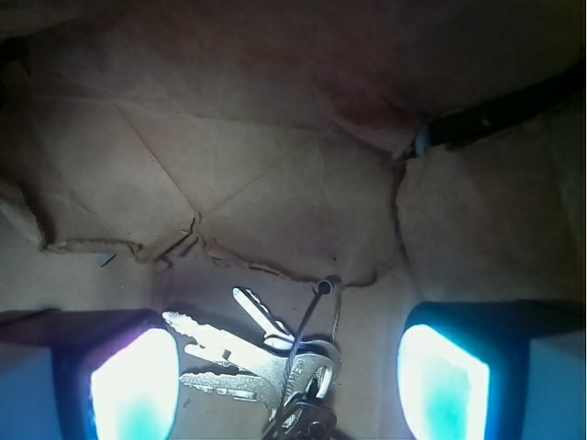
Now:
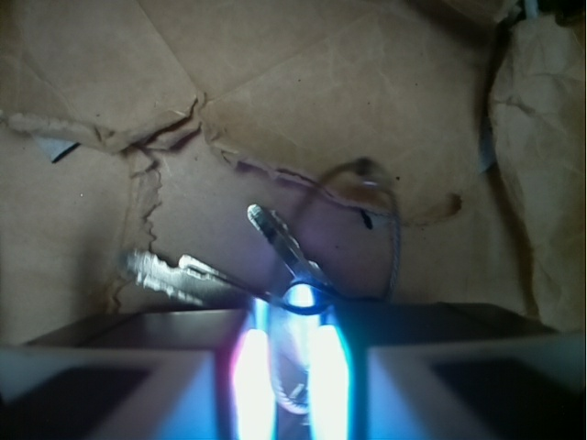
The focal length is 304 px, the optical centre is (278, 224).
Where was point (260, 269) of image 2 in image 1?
[243, 328]
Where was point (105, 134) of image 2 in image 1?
[136, 249]
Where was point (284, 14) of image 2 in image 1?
[251, 147]
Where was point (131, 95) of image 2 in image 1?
[150, 218]
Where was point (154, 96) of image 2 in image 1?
[166, 217]
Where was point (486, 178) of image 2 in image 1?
[401, 251]
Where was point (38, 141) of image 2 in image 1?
[90, 254]
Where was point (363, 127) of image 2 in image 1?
[309, 225]
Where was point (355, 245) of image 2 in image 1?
[306, 306]
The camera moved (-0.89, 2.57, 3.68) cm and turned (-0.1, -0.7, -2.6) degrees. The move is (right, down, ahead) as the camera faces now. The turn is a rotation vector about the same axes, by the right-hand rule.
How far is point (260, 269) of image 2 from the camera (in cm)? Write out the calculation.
Match in image 1: (243, 328)
Lens distortion: small
Without the rotation = (243, 328) rotated by (0.1, 0.7, 2.6) degrees = (242, 326)
Shift in y = 326 − 269 = 57 px
Pixels from centre = 326 − 224 = 102 px
Depth = (focal length × move down − pixels from centre × move ahead) / shift = (304 × 2.57 − 102 × 3.68) / 57 = (781.28 − 375.36) / 57 = 405.92 / 57 = 7.1 cm
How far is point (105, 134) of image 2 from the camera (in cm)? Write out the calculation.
Match in image 1: (136, 249)
Lens distortion: small
Without the rotation = (136, 249) rotated by (0.1, 0.7, 2.6) degrees = (140, 242)
Shift in y = 242 − 134 = 108 px
Pixels from centre = 242 − 224 = 18 px
Depth = (focal length × move down − pixels from centre × move ahead) / shift = (304 × 2.57 − 18 × 3.68) / 108 = (781.28 − 66.24) / 108 = 715.04 / 108 = 6.6 cm
